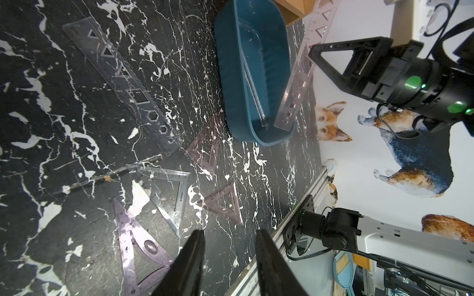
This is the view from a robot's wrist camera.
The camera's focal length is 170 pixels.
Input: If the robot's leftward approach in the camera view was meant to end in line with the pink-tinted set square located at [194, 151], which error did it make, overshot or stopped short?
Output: stopped short
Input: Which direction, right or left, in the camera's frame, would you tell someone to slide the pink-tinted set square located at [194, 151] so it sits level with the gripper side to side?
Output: right
